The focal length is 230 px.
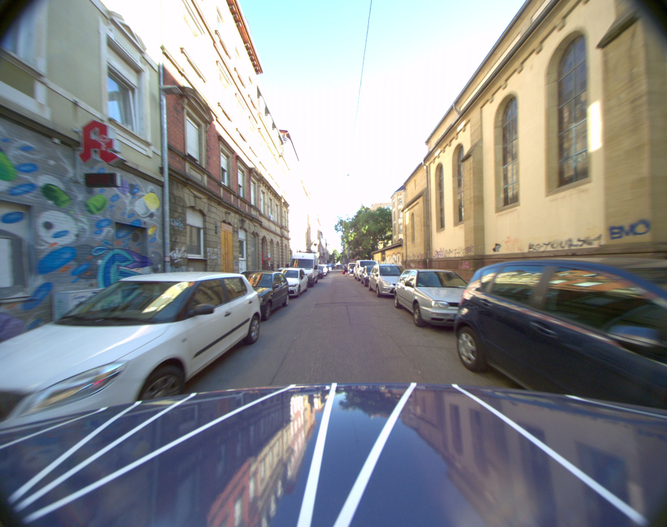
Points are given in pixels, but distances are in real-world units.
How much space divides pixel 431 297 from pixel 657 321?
4.19 meters

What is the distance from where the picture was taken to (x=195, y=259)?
961 cm

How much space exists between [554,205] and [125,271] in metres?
12.8

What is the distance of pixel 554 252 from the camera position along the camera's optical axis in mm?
7298

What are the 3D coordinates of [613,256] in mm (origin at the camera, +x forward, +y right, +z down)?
(5184, 6168, -220)

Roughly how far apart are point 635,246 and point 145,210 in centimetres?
1225

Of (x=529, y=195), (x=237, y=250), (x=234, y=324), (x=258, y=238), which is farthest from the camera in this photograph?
(x=258, y=238)

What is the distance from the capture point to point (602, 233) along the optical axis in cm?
591

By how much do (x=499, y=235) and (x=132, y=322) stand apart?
465 inches

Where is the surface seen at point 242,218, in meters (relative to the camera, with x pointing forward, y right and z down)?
(14.22, -5.60, -2.90)

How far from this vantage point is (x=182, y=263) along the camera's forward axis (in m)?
8.51

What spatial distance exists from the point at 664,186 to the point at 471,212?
6217 mm

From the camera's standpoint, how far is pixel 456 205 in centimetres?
1334

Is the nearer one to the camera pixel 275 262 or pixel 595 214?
pixel 595 214

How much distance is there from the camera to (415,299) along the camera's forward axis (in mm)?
5967

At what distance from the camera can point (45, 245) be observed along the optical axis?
4632mm

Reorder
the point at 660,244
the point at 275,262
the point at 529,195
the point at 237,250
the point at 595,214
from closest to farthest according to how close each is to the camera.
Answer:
the point at 660,244, the point at 595,214, the point at 529,195, the point at 237,250, the point at 275,262

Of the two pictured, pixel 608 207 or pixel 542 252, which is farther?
pixel 542 252

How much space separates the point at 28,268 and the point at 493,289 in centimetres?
792

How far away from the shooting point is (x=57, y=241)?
15.8 feet

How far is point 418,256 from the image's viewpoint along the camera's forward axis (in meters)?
18.5

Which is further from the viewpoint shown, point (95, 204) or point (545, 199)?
point (545, 199)

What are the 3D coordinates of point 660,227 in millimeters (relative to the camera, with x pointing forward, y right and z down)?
(4618, 6430, -769)
